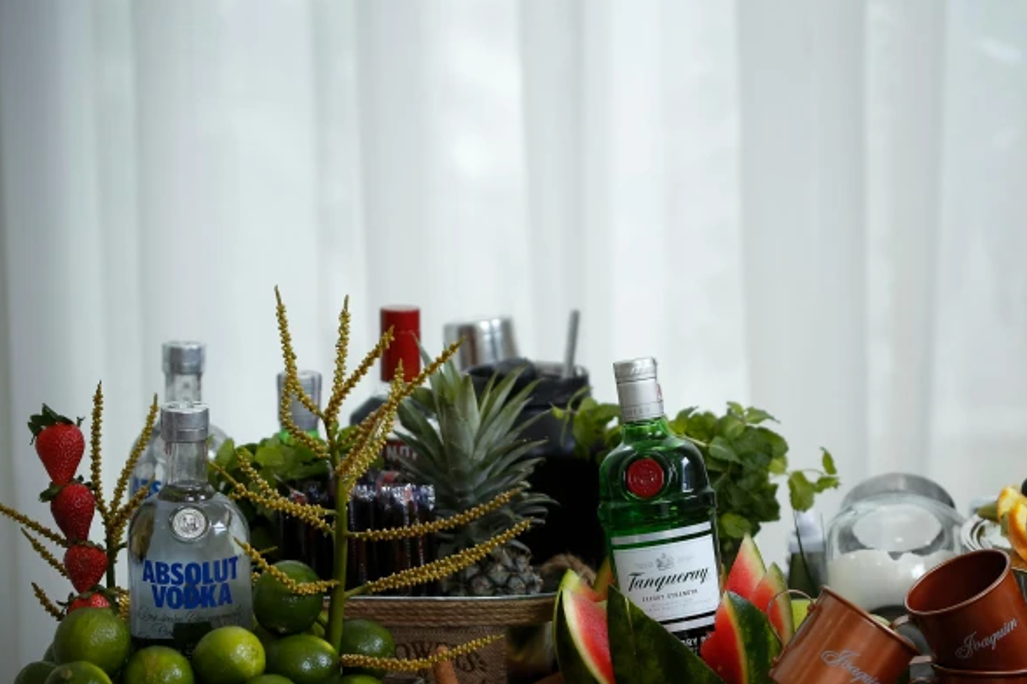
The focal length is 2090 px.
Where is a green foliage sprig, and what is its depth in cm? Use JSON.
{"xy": [725, 461], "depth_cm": 172.7}
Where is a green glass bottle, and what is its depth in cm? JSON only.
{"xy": [661, 513], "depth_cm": 157.6}
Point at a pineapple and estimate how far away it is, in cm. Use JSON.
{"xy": [475, 473], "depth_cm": 167.5}
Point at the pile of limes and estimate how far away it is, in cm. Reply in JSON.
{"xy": [210, 677], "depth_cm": 142.1}
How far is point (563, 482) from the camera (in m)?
1.800
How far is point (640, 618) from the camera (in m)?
1.467
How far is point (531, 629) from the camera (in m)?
1.596
